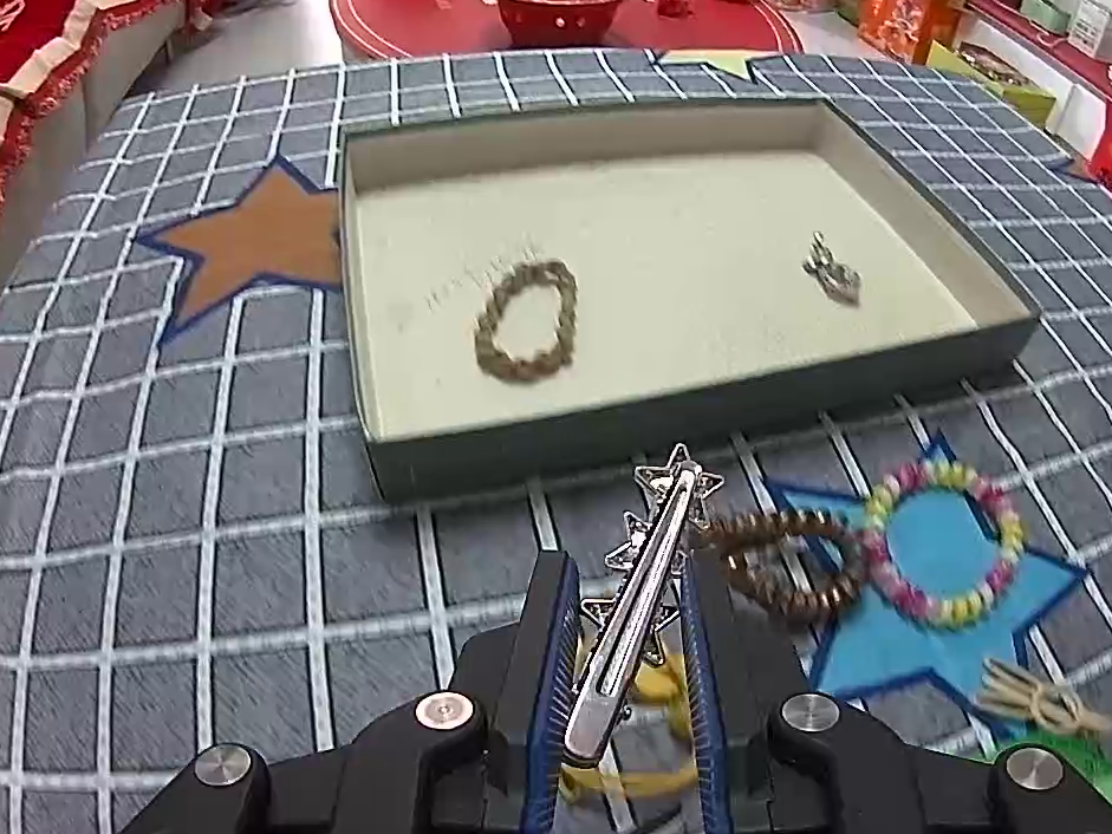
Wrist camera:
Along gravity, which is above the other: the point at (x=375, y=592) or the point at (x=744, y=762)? The point at (x=744, y=762) is higher.
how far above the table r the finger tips I'd estimate 8.8 centimeters.
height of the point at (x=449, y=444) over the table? It's 2.9 centimeters up.
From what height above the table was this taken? It's 20.6 centimeters up.
